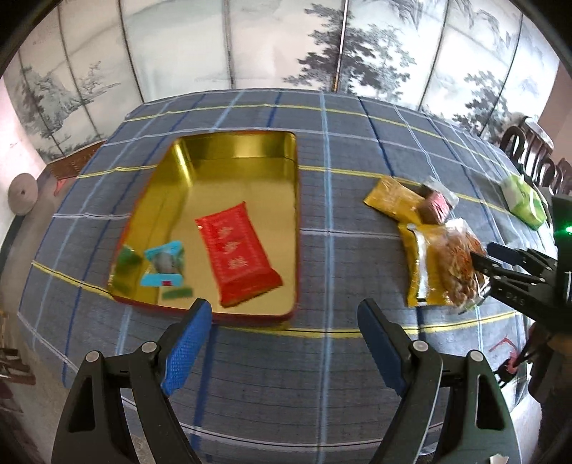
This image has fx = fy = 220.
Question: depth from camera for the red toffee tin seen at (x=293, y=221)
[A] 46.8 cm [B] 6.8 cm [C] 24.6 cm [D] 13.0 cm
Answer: [C] 24.6 cm

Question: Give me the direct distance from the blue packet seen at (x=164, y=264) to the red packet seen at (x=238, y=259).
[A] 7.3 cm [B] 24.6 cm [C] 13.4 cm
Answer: [A] 7.3 cm

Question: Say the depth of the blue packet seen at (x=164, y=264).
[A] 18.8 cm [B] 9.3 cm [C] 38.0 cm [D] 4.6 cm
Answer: [A] 18.8 cm

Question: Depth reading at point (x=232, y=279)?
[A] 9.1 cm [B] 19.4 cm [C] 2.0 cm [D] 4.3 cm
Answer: [B] 19.4 cm

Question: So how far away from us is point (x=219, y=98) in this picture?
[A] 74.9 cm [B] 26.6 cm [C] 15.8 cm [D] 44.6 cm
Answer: [D] 44.6 cm

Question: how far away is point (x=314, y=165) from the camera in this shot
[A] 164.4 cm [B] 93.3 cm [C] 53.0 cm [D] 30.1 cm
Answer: [D] 30.1 cm

